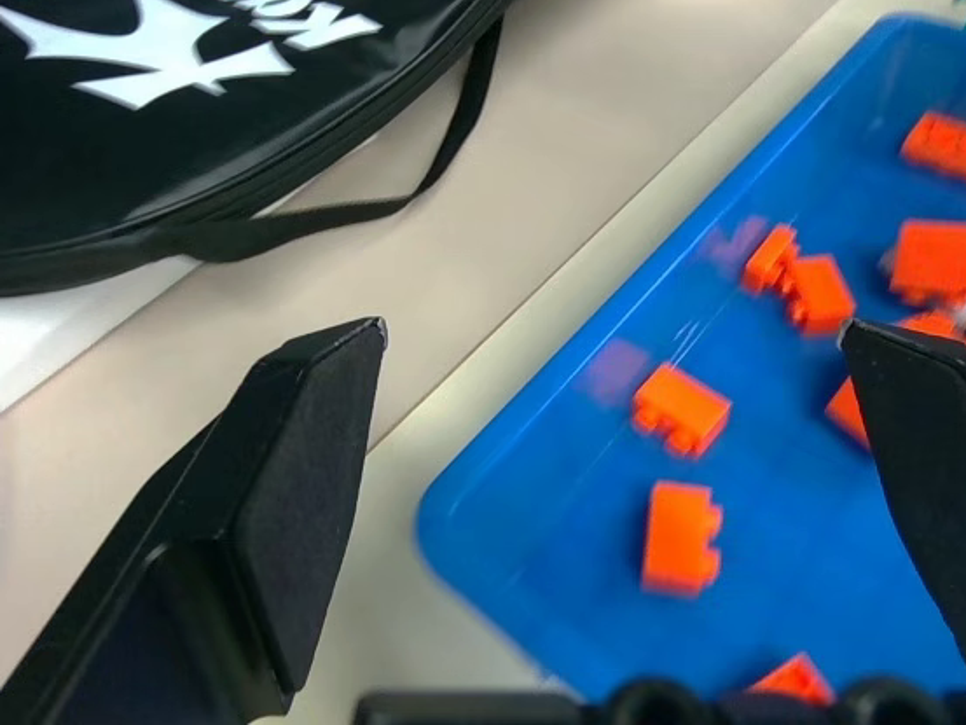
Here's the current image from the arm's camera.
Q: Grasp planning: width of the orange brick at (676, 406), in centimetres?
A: 3.0 cm
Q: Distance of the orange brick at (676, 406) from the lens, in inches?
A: 9.2 in
